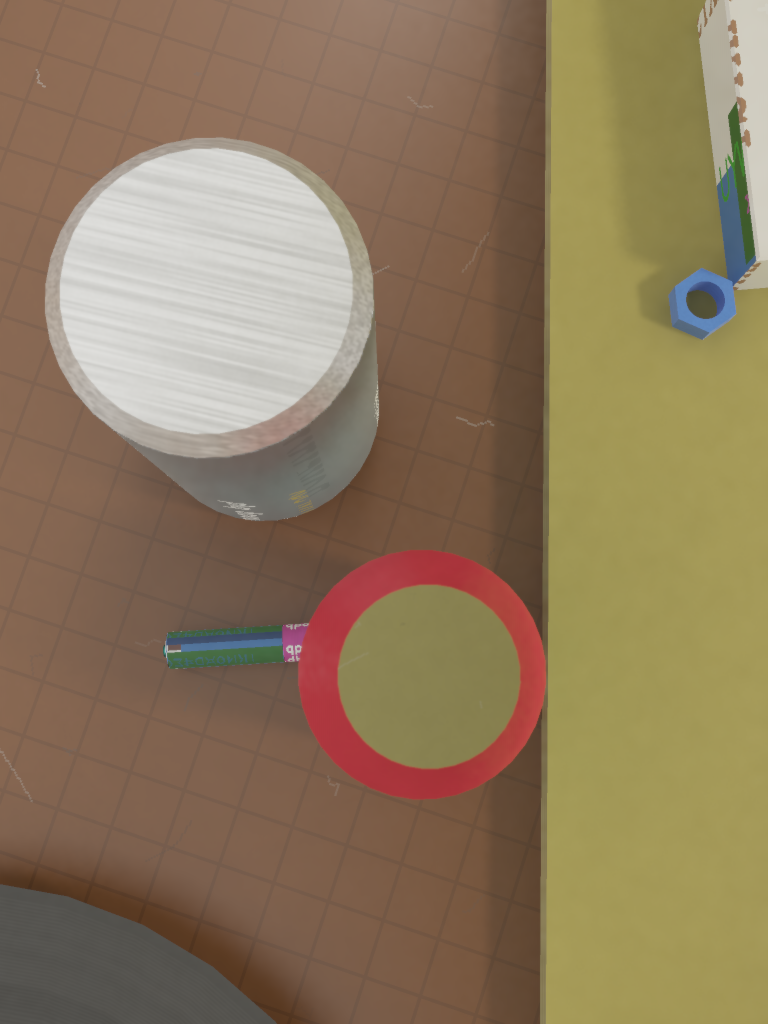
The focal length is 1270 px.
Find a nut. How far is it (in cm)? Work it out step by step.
Location: (710, 286)
Edges: (672, 324), (731, 283)
Size in pixels = √((731 − 672)² + (324 − 283)²) = 72 px
True size ≈ 2.0 cm
Distance = focal length × true size ÷ size in pixels = 1270 × 2.0 ÷ 72 = 35.3 cm
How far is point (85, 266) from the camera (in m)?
0.251
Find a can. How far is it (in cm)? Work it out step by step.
Location: (222, 323)
Edges: (130, 443), (336, 195)
Size in pixels = √((336 − 130)² + (443 − 195)²) = 322 px
True size ≈ 6.5 cm
Distance = focal length × true size ÷ size in pixels = 1270 × 6.5 ÷ 322 = 25.6 cm
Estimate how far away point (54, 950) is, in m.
0.337
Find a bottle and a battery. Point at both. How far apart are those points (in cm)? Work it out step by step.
Bottle: at (422, 674), depth ≈ 20.9 cm
Battery: at (234, 646), depth ≈ 35.3 cm
Offset in the image plane ≈ 4.9 cm
Depth offset = 35.3 − 20.9 = 14.4 cm
Total distance = √(offset in the image plane² + depth offset²) = √(4.9² + 14.4²) = 15.2 cm
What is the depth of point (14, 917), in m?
0.336
